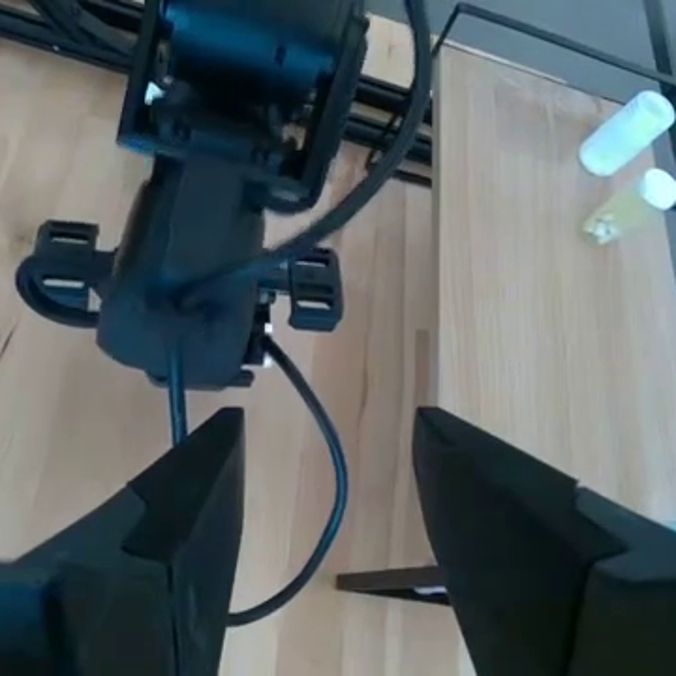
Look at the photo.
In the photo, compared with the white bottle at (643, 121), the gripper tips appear lower.
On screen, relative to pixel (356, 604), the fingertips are higher.
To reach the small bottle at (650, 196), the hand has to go right.
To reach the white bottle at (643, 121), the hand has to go right.
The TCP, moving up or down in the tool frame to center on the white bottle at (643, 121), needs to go 0.046 m up.
